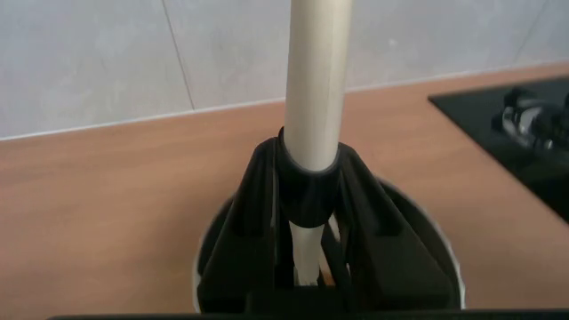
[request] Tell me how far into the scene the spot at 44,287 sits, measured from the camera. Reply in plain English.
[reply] About 0.345 m.
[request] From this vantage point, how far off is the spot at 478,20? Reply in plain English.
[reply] Looks like 0.676 m.
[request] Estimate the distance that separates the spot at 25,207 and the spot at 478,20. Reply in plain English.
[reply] Roughly 0.977 m.
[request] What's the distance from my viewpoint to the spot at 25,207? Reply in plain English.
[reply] 0.436 m or so.
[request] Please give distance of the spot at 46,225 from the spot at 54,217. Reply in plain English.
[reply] Straight line: 0.015 m.
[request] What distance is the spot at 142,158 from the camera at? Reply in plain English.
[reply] The spot at 142,158 sits about 0.524 m away.
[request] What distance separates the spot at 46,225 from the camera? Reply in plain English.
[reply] Maybe 0.412 m.
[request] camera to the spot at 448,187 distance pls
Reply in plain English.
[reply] Its depth is about 0.486 m.
